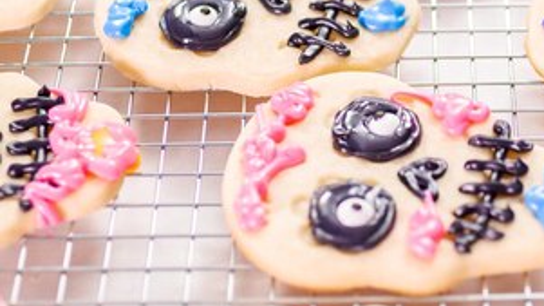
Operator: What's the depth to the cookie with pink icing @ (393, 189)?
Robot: about 47.2 cm
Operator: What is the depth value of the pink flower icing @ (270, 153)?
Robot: about 47.5 cm
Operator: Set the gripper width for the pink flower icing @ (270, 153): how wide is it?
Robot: about 1.5 cm
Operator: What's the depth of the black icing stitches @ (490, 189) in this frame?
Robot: about 47.0 cm
